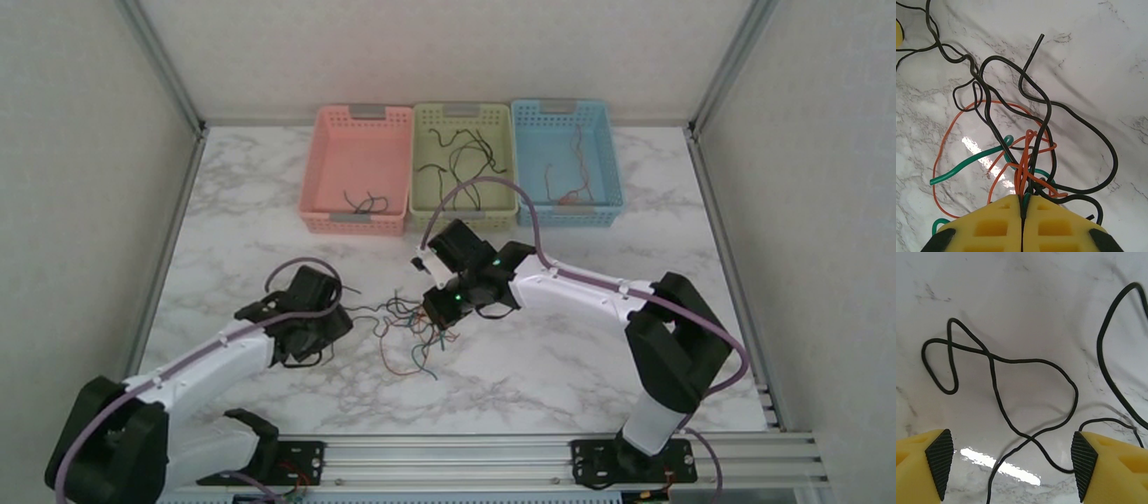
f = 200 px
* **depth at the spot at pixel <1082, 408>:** 12.3 centimeters.
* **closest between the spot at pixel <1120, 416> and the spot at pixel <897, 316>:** The spot at pixel <897, 316>.
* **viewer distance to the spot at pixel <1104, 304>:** 11.4 centimeters.
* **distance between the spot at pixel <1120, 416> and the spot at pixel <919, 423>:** 11.8 centimeters.
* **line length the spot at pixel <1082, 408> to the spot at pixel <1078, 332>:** 4.4 centimeters.
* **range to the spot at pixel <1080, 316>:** 11.1 centimeters.
